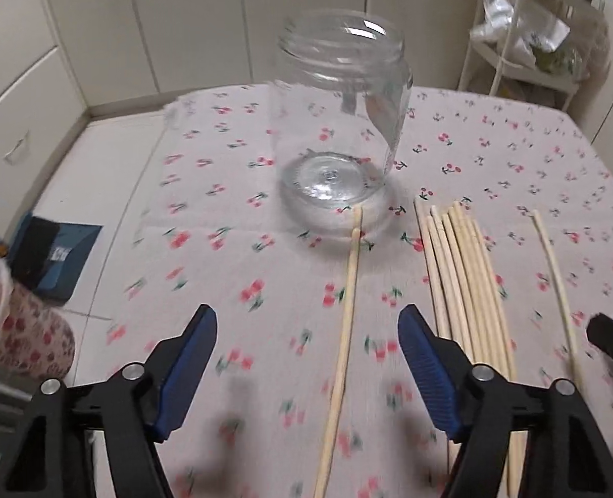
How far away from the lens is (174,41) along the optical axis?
0.843 metres

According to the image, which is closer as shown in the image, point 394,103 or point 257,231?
point 394,103

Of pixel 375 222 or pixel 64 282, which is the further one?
pixel 64 282

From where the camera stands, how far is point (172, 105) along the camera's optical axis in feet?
1.054

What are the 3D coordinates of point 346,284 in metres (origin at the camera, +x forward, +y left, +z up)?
(0.194, -0.025, -0.023)

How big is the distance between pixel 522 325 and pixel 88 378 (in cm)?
80.0

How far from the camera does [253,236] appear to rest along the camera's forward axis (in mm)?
213

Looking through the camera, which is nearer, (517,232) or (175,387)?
(175,387)

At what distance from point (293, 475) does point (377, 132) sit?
200mm

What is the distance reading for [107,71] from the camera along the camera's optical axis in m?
0.904

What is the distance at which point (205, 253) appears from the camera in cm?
20.4

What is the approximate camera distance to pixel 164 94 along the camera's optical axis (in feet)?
3.384

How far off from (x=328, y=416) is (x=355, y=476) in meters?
0.039

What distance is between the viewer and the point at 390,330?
7.01 inches

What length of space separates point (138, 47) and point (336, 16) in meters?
1.117

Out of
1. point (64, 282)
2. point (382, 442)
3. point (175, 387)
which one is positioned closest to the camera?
point (175, 387)

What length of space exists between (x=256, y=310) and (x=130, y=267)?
3.88 inches

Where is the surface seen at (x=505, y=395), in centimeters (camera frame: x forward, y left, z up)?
(6.4, -5.3, -4.0)

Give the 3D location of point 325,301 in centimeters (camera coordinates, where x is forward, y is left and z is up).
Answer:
(18.8, -1.2, -3.2)

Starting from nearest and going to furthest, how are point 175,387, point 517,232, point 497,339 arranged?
point 175,387, point 497,339, point 517,232

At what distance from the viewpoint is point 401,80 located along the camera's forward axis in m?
0.150

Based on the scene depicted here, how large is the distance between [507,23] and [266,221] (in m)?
0.869

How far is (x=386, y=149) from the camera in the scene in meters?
0.185
